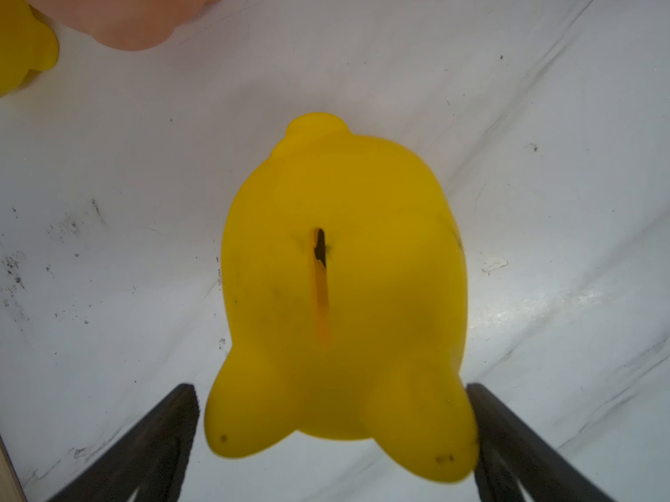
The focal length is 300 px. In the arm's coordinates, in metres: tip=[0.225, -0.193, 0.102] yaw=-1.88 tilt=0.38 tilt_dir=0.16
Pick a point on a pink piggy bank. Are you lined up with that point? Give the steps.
Pink piggy bank: at (127, 9)
Spot straight below the gripper: (330, 402)
Offset right in the image ~ -0.090 m
Offset up in the image ~ 0.133 m
Image right, in the arm's axes = (cos(yaw), sin(yaw)) = (cos(-1.88), sin(-1.88)) = (-0.304, -0.953)
Image up, in the arm's axes = (-sin(yaw), cos(yaw)) = (0.953, -0.304)
Move = offset right * image right + offset up * image up = -0.090 * (-0.304, -0.953) + 0.133 * (0.953, -0.304) = (0.154, 0.045) m
Target = tip + move = (0.225, -0.193) + (0.154, 0.045) = (0.379, -0.148) m
Length of the move = sqrt(0.154**2 + 0.045**2) = 0.160 m
Lined up (within 0.02 m)? 0.160 >= 0.02, so no
